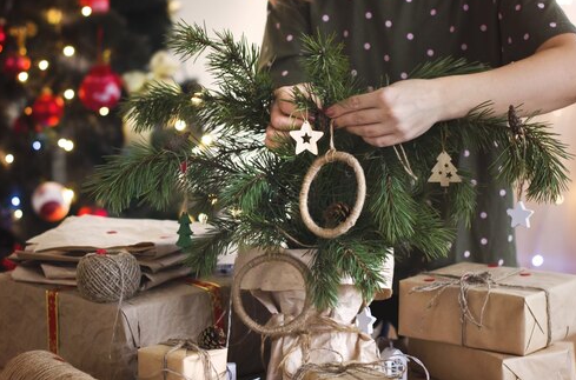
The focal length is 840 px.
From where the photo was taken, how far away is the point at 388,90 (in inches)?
33.3

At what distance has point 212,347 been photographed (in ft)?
2.81

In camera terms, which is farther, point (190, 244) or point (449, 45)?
point (449, 45)

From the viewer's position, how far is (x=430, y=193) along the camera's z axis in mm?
946

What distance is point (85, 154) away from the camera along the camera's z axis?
2501mm

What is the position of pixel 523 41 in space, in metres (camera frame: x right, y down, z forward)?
(0.30, -0.19, 1.09)

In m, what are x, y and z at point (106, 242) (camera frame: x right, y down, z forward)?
(-0.23, 0.07, 1.09)

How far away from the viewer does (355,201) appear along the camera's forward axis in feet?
2.82

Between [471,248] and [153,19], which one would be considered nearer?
[471,248]

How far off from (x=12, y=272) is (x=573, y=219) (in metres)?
1.37

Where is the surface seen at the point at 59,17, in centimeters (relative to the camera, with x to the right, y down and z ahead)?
(-68, -51, 249)

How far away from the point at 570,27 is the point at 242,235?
498 millimetres

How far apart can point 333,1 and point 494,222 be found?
0.40 meters

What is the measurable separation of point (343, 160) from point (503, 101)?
0.22 meters

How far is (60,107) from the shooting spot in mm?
2463

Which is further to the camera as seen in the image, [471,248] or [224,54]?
[471,248]

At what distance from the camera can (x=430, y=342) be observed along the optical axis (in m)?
0.98

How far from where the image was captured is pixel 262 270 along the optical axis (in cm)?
88

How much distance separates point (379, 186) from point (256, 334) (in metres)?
0.29

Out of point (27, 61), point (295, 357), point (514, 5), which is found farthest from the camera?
point (27, 61)

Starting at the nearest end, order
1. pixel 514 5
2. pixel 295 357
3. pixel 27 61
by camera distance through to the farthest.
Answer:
pixel 295 357 → pixel 514 5 → pixel 27 61

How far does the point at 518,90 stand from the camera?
95 centimetres

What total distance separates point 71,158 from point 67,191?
0.11 m
